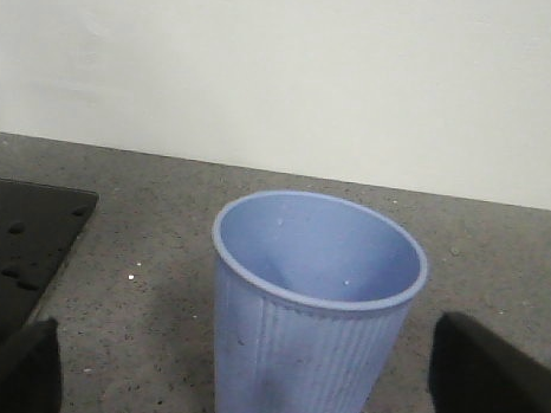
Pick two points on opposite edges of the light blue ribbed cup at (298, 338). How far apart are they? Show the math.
Actual span ≈ 6.8 cm
Opposite edges: (215, 297), (377, 378)
Apparent span = √((377 - 215)² + (378 - 297)²) = 181 px
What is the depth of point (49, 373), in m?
0.11
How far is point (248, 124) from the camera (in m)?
0.52
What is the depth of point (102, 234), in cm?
40.6
